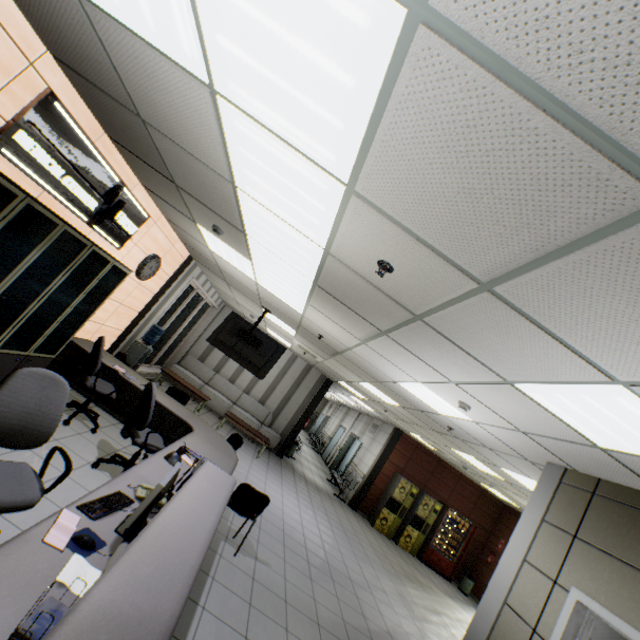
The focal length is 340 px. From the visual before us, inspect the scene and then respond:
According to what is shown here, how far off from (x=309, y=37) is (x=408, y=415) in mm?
8242

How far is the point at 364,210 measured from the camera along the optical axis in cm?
210

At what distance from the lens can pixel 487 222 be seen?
158cm

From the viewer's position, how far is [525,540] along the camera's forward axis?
12.9 feet

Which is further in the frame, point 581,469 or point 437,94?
point 581,469

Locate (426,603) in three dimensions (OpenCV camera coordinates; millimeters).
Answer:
(2436, 6497, 7676)

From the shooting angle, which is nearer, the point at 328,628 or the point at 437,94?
the point at 437,94

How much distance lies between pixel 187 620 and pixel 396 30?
14.2 ft

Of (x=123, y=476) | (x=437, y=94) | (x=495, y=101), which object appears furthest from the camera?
(x=123, y=476)

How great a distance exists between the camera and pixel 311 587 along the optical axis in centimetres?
495

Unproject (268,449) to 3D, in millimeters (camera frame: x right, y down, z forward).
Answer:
(-1813, 4609, 12038)

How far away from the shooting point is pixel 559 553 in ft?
11.6

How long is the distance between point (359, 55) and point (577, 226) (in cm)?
107

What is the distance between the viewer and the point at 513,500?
10027 millimetres

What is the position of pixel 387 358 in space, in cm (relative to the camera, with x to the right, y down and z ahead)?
(98, 56, 488)

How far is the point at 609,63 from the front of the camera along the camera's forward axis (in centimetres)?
87

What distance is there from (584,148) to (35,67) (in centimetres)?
419

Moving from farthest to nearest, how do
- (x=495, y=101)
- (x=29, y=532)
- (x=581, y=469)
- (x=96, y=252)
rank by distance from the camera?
(x=96, y=252), (x=581, y=469), (x=29, y=532), (x=495, y=101)

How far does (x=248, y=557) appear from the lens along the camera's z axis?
15.2 feet

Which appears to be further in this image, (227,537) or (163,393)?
(163,393)

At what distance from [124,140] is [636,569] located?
650 cm

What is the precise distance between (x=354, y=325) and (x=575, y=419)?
2.49 metres

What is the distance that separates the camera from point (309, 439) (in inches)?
977
